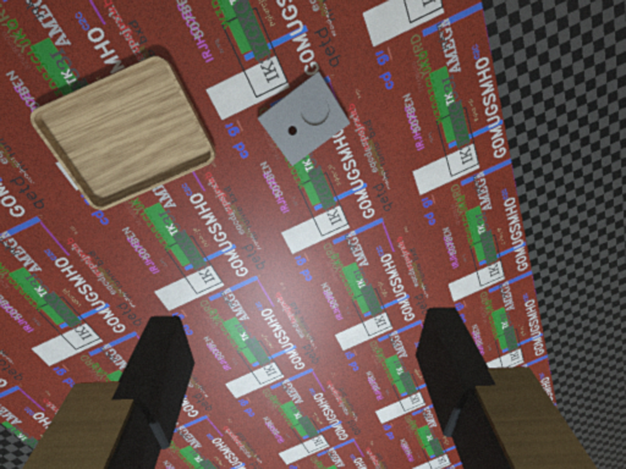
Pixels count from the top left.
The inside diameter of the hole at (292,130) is 1.0 centimeters.
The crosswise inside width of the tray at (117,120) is 10.2 centimeters.
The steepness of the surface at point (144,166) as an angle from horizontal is 0 degrees.
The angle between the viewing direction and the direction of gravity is 23 degrees.
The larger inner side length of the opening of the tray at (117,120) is 13.7 centimeters.
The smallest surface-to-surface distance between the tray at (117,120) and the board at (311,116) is 5.6 centimeters.
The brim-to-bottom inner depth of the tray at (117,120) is 1.2 centimeters.
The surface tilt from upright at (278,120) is 90 degrees.
